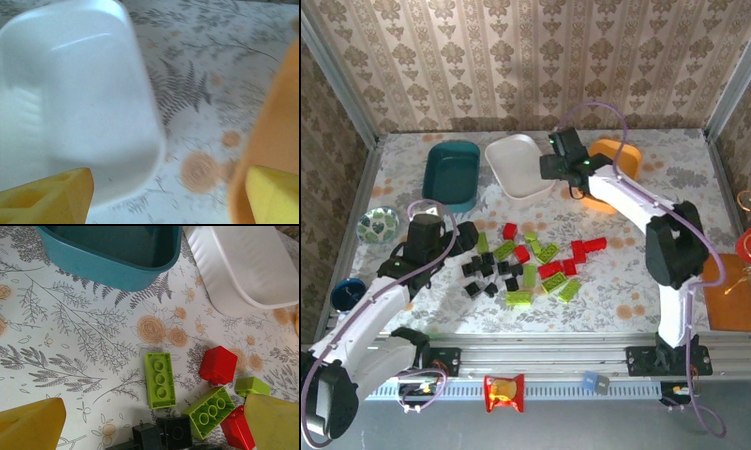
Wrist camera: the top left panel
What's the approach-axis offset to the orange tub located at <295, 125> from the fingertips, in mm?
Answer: ~137 mm
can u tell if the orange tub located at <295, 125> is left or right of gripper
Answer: right
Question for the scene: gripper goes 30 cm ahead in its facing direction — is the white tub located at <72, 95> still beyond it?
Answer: no
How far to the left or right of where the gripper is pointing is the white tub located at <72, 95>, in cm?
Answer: left by 12.8 cm
